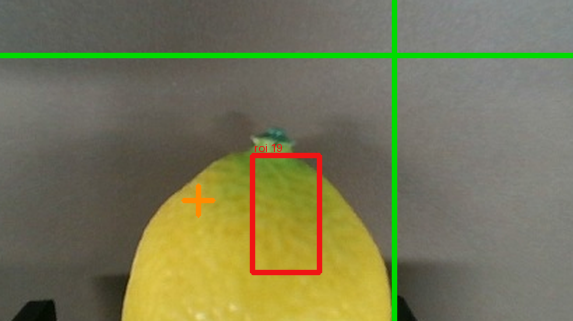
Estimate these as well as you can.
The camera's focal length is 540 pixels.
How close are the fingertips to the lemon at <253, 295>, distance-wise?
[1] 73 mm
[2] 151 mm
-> 1
